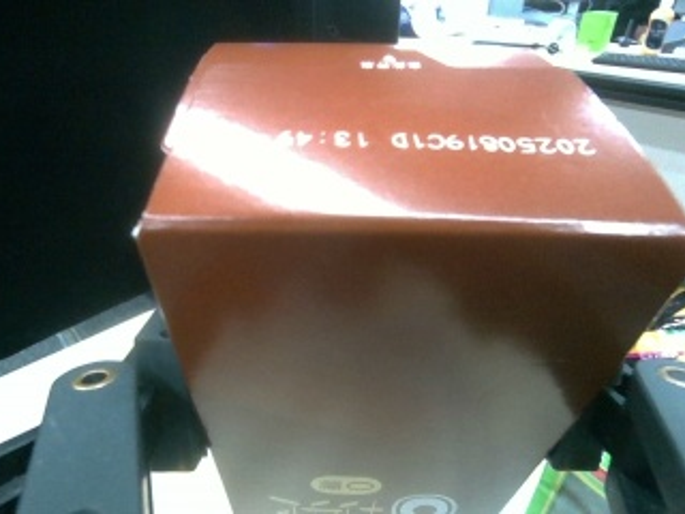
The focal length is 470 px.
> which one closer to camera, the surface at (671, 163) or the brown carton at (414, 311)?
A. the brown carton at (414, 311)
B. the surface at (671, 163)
A
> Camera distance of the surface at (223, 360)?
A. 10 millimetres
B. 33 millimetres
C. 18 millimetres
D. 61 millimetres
D
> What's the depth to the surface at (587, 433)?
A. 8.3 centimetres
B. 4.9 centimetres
A
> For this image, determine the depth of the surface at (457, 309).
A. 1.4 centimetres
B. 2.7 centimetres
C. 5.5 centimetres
C
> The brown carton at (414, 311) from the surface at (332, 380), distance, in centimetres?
1.7 centimetres.
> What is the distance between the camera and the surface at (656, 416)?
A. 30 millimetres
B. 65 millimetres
B
